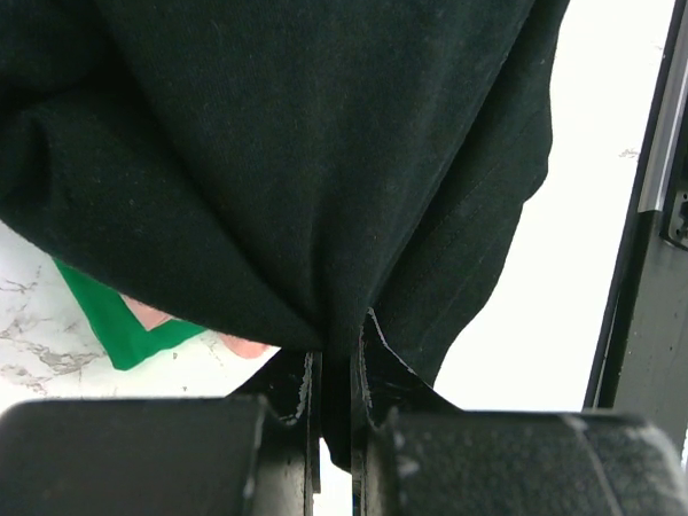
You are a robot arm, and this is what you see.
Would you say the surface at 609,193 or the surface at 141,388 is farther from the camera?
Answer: I think the surface at 609,193.
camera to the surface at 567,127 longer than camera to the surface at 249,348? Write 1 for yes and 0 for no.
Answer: 1
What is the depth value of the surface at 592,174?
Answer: Close to 17.1 inches.
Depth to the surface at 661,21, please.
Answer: It's 18.8 inches away.
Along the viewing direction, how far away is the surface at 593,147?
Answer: About 17.2 inches from the camera.
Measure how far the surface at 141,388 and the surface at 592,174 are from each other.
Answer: Roughly 17.0 inches in a straight line.
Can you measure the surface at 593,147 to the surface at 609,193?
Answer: Roughly 1.9 inches.
